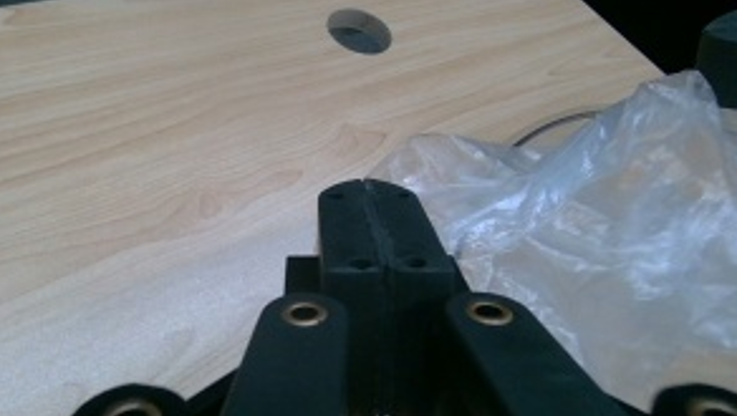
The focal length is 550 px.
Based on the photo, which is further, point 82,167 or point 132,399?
point 82,167

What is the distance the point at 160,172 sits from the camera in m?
0.282

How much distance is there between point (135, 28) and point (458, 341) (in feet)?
1.097

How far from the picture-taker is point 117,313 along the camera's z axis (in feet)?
0.774

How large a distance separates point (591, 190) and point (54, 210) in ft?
0.765

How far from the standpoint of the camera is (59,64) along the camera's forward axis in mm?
299

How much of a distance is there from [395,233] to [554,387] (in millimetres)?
40

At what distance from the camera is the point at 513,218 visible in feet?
0.514

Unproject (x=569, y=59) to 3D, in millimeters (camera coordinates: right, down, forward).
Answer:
(164, -124, 471)

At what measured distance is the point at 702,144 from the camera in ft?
0.524

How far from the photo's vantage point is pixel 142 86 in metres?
0.310

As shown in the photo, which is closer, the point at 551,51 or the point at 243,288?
the point at 243,288

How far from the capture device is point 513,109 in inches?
16.08

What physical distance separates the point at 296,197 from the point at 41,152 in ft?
0.444

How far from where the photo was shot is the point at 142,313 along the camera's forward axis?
0.240 metres

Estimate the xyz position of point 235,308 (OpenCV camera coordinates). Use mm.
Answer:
(-63, 48, 256)

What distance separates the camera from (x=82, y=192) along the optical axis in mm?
261

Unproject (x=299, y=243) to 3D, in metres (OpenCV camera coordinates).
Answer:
(-0.037, 0.019, 0.288)

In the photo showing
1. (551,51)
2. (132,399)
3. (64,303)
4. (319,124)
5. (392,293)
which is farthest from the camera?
(551,51)

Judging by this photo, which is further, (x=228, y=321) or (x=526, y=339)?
(x=228, y=321)

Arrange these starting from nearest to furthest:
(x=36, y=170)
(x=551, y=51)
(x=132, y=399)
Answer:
1. (x=132, y=399)
2. (x=36, y=170)
3. (x=551, y=51)

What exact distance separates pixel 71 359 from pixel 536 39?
41.8cm
